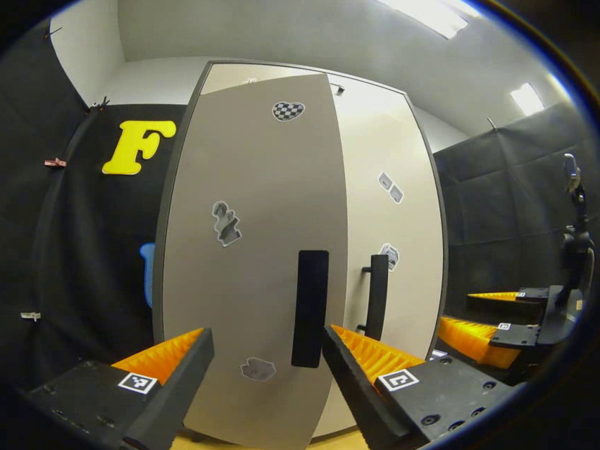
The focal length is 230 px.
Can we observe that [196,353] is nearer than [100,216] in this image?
Yes

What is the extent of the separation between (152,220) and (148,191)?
123 millimetres

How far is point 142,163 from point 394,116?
861mm

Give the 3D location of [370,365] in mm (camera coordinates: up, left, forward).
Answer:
(-82, -40, 93)

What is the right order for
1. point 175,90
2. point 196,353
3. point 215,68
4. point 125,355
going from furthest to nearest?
point 175,90 > point 125,355 > point 215,68 > point 196,353

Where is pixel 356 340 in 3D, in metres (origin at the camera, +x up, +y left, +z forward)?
(-0.083, -0.039, 0.124)

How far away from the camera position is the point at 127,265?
23.92 inches

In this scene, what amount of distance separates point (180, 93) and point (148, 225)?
0.75m

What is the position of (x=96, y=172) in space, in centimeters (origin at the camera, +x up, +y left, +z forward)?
(24.3, 78.5, 59.0)

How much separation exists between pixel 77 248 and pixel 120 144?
1.672ft

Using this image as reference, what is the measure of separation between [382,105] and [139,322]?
1.07m

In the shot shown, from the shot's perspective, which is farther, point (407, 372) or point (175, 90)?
point (175, 90)

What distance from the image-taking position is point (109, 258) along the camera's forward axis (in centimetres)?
58.1

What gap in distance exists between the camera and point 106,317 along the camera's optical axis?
1.729ft

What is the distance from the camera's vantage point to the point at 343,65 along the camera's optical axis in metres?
1.25

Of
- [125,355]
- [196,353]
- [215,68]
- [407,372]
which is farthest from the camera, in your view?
[125,355]

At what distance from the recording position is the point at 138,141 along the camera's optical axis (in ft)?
2.23

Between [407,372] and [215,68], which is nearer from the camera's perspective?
[407,372]

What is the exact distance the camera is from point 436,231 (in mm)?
389

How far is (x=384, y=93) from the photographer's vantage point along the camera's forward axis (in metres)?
0.48

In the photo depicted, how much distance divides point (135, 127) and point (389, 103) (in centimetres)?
94.9

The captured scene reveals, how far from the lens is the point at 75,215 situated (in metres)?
0.53

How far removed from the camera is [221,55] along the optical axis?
98.0cm
